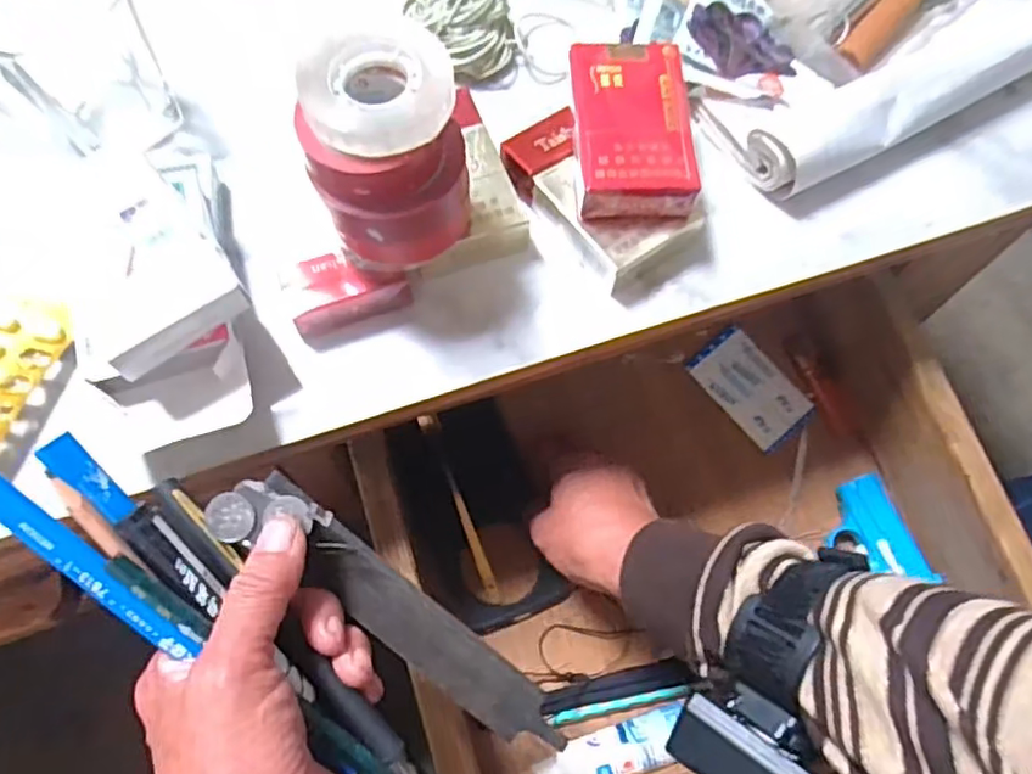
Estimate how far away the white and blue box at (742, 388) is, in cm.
55.1
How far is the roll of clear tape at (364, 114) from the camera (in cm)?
28.2
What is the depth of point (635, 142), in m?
0.340
